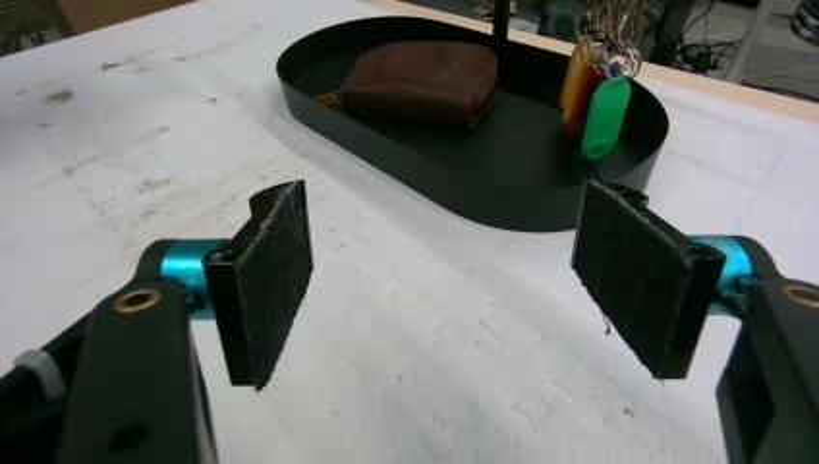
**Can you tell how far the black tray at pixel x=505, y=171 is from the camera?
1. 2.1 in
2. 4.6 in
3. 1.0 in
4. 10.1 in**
4

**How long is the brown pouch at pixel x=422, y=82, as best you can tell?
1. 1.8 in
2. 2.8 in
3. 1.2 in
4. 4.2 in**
4

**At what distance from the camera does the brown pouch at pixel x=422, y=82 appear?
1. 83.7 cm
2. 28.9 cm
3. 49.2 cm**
2

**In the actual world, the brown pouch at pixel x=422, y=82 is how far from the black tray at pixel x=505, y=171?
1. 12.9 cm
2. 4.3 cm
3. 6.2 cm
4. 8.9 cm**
4

